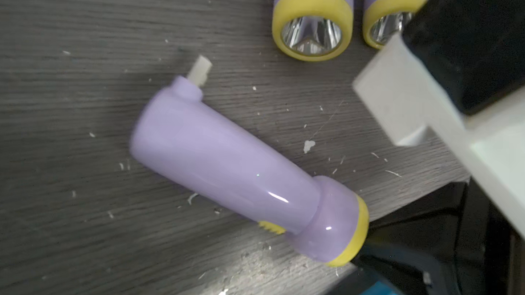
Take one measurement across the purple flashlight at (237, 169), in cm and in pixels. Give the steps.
Actual size: about 11.2 cm
Opposite edges: (155, 95), (344, 264)
Apparent size = sqrt((344 - 155)^2 + (264 - 95)^2) = 254 px
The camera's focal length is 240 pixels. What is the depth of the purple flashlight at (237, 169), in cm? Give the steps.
Depth = focal length * actual size / apparent size = 240 * 11.2 / 254 = 10.6 cm
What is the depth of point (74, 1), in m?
0.10
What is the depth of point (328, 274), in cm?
17.8
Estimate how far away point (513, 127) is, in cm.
6.4
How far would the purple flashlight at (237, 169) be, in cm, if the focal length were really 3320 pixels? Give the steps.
Depth = focal length * actual size / apparent size = 3320 * 11.2 / 254 = 146.4 cm
